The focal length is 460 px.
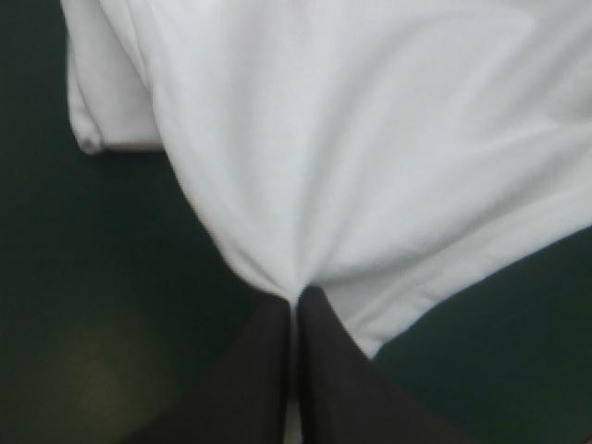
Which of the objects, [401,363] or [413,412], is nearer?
[413,412]

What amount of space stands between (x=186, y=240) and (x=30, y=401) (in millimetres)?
139

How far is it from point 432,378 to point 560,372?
87 mm

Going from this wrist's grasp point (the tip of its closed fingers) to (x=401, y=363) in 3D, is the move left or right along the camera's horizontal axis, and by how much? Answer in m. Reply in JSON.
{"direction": "right", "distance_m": 0.071}

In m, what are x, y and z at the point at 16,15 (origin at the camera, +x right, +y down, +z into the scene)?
(-0.173, -0.116, 0.290)

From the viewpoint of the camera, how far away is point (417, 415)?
0.213ft

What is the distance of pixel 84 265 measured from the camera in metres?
0.295

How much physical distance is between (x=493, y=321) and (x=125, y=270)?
0.802 ft

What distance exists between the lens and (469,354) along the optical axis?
0.307m

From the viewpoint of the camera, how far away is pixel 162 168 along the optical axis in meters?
0.297

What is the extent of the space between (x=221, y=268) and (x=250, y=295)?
2.6cm

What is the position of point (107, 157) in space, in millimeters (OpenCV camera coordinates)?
(-119, -27, 296)

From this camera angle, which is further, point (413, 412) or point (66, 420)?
point (66, 420)

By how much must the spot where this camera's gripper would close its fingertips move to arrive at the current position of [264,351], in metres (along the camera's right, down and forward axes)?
(-0.007, -0.003, -0.036)

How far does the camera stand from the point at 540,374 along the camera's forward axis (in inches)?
12.15

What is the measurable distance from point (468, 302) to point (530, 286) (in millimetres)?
43

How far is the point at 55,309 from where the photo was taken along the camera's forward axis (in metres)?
0.294

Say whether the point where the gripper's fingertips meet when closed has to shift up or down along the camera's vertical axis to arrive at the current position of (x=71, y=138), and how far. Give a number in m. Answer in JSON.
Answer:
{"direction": "up", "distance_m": 0.071}

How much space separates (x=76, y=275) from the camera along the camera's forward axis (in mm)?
295

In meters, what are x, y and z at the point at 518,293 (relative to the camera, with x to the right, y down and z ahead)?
(0.151, 0.063, 0.309)

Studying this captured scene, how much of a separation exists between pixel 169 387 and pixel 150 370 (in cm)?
1.6

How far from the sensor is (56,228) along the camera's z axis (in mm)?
295

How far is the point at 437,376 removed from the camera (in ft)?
1.001

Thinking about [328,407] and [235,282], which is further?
[235,282]

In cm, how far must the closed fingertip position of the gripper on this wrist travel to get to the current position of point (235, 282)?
18.5
